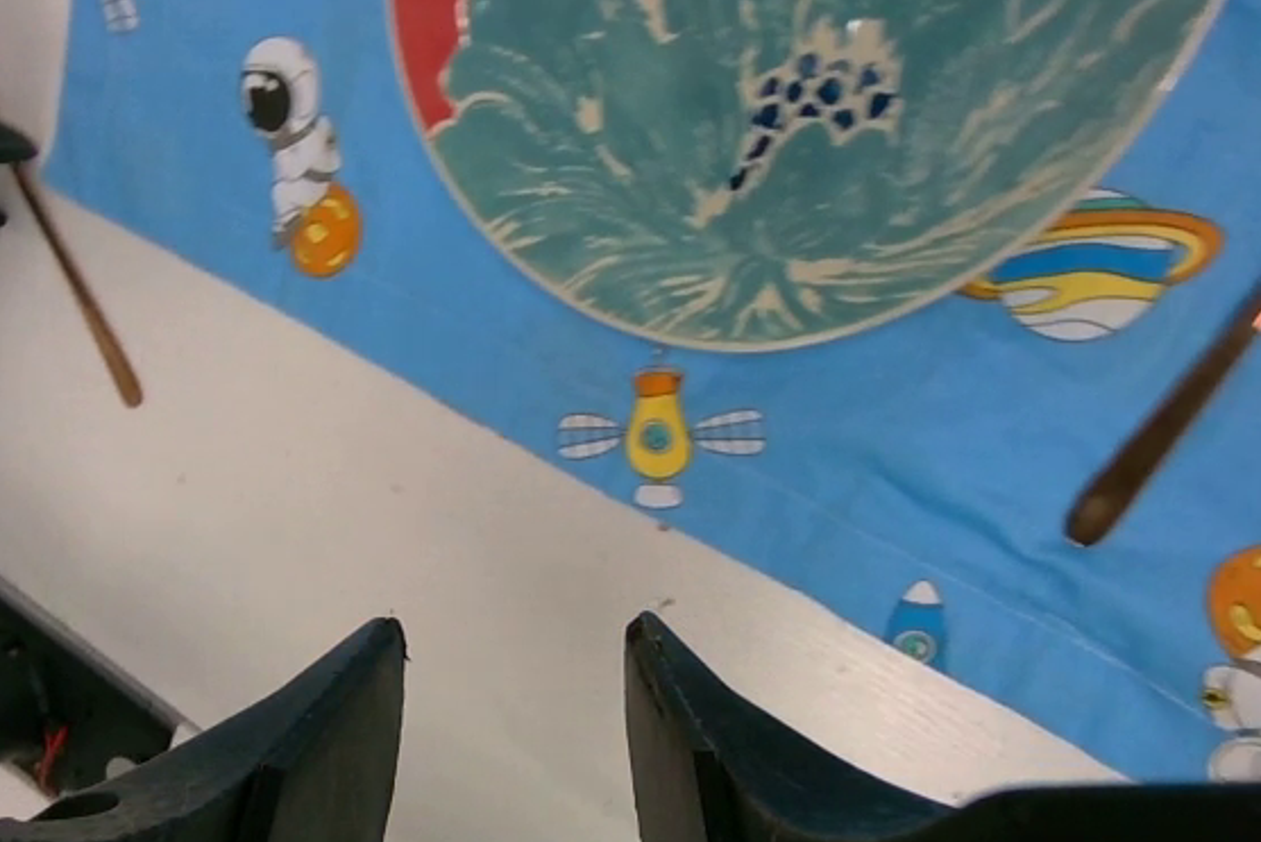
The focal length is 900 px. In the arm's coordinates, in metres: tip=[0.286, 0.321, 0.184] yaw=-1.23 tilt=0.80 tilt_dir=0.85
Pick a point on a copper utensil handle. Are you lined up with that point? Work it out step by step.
Copper utensil handle: at (1169, 418)
Spot straight below the gripper: (743, 489)
Gap right in the image ≈ 0.109 m
Gap up in the image ≈ 0.026 m
Image right, in the arm's axes = (cos(yaw), sin(yaw)) = (cos(-1.23), sin(-1.23)) = (0.334, -0.942)
Image up, in the arm's axes = (-sin(yaw), cos(yaw)) = (0.942, 0.334)
Move = gap right × image right + gap up × image up = 0.109 × (0.334, -0.942) + 0.026 × (0.942, 0.334) = (0.061, -0.094) m
Target = tip + move = (0.286, 0.321) + (0.061, -0.094) = (0.347, 0.227) m
Length of the move = √(0.061² + (-0.094)²) = 0.112 m
Lined up (within 0.02 m)? 0.112 ≥ 0.02, so no
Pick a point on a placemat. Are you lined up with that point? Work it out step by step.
Placemat: at (835, 464)
Spot straight below the gripper: (743, 489)
Gap right in the image ≈ 0.028 m
Gap up in the image ≈ 0.009 m
Image right, in the arm's axes = (cos(yaw), sin(yaw)) = (cos(-1.23), sin(-1.23)) = (0.334, -0.942)
Image up, in the arm's axes = (-sin(yaw), cos(yaw)) = (0.942, 0.334)
Move = gap right × image right + gap up × image up = 0.028 × (0.334, -0.942) + 0.009 × (0.942, 0.334) = (0.018, -0.023) m
Target = tip + move = (0.286, 0.321) + (0.018, -0.023) = (0.304, 0.298) m
Length of the move = √(0.018² + (-0.023)²) = 0.029 m
Lined up (within 0.02 m)? 0.029 ≥ 0.02, so no
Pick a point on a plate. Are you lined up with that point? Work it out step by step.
Plate: at (790, 123)
Spot straight below the gripper: (743, 489)
Gap right in the image ≈ 0.013 m
Gap up in the image ≈ 0.103 m
Image right, in the arm's axes = (cos(yaw), sin(yaw)) = (cos(-1.23), sin(-1.23)) = (0.334, -0.942)
Image up, in the arm's axes = (-sin(yaw), cos(yaw)) = (0.942, 0.334)
Move = gap right × image right + gap up × image up = 0.013 × (0.334, -0.942) + 0.103 × (0.942, 0.334) = (0.101, 0.022) m
Target = tip + move = (0.286, 0.321) + (0.101, 0.022) = (0.387, 0.343) m
Length of the move = √(0.101² + 0.022²) = 0.103 m
Lined up (within 0.02 m)? 0.103 ≥ 0.02, so no
